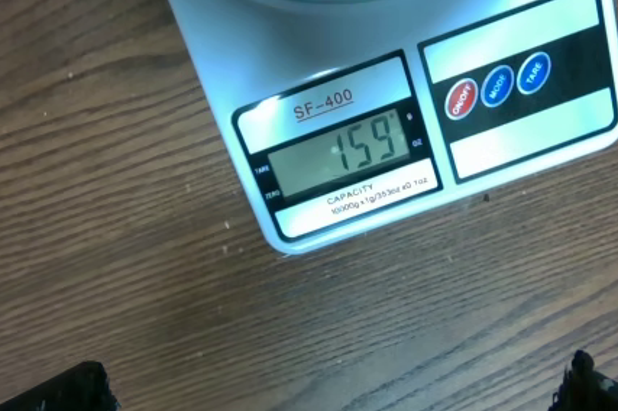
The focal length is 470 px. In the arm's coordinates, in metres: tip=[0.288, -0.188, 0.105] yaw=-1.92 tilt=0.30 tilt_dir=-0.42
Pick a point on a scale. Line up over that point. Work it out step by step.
Scale: at (514, 107)
Spot straight below the gripper: (335, 259)
Error right in the picture ≈ 0.068 m
Error up in the picture ≈ 0.064 m
Picture right, in the arm's axes = (cos(yaw), sin(yaw)) = (cos(-1.92), sin(-1.92)) = (-0.342, -0.940)
Picture up, in the arm's axes = (-sin(yaw), cos(yaw)) = (0.940, -0.342)
Move = error right · picture right + error up · picture up = 0.068 · (-0.342, -0.940) + 0.064 · (0.940, -0.342) = (0.037, -0.086) m
Goal = tip + move = (0.288, -0.188) + (0.037, -0.086) = (0.325, -0.274) m
Length of the move = √(0.037² + (-0.086)²) = 0.094 m
Lined up to begin with (within 0.02 m)? 0.094 ≥ 0.02, so no
